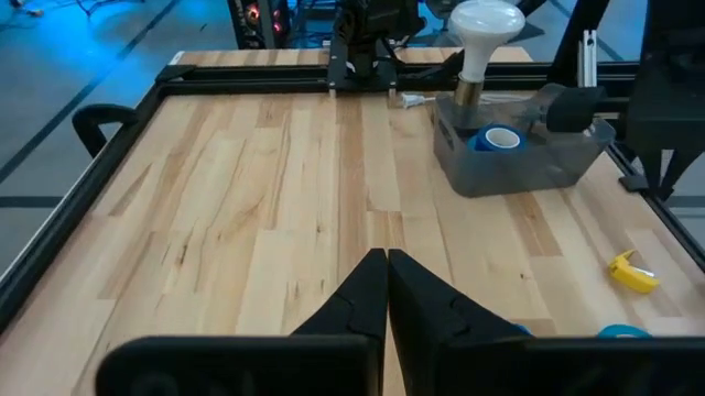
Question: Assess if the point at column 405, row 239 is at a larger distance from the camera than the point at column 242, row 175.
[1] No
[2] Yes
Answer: [1]

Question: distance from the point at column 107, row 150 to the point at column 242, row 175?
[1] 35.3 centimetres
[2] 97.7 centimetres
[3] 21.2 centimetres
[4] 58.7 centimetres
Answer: [3]

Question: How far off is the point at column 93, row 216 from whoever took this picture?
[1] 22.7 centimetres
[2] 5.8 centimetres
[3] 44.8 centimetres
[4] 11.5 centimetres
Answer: [3]

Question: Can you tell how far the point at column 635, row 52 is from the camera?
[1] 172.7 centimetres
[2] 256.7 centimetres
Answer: [2]

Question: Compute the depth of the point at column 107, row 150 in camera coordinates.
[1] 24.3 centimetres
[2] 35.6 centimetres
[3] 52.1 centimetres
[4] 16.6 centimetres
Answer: [3]

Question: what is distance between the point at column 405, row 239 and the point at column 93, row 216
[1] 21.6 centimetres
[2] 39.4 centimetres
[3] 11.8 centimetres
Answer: [2]

